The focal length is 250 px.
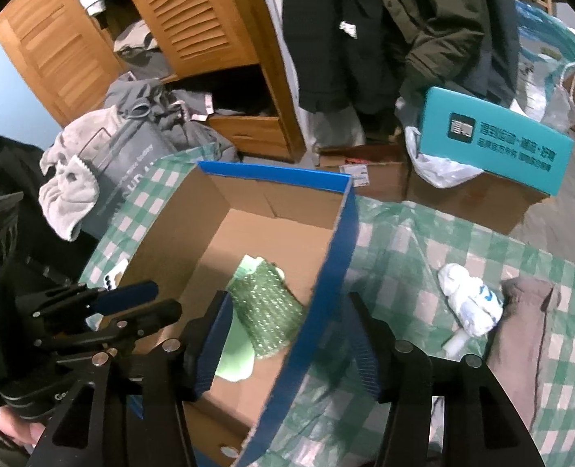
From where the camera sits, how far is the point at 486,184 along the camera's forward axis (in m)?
0.399

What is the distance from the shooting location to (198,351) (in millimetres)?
74

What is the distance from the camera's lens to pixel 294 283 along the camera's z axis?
316 mm

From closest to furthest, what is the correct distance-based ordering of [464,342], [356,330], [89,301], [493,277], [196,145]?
1. [356,330]
2. [89,301]
3. [464,342]
4. [493,277]
5. [196,145]

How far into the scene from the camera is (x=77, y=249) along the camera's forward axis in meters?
0.539

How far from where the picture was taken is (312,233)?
1.134 ft

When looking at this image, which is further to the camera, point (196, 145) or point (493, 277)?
point (196, 145)

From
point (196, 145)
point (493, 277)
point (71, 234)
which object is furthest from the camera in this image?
point (196, 145)

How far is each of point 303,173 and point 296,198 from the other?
5.2cm

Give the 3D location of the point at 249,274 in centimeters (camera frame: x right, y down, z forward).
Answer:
(-4.9, 5.2, 31.7)

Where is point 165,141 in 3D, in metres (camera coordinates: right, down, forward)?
(-0.335, -0.254, 0.605)

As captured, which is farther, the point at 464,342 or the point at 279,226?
the point at 279,226

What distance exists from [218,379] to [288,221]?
24.1 centimetres

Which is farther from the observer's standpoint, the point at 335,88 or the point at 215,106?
the point at 215,106

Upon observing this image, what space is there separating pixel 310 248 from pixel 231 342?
162mm

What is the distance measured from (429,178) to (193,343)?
493mm

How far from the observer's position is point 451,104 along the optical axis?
32.9 centimetres

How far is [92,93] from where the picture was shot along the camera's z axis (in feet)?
2.400

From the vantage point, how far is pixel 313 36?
0.389 m

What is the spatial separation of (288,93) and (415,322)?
735 millimetres

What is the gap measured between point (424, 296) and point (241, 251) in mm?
257

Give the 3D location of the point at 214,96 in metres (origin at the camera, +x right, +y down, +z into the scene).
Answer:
(-0.305, -0.573, 0.910)

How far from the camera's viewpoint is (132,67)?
80.3 cm
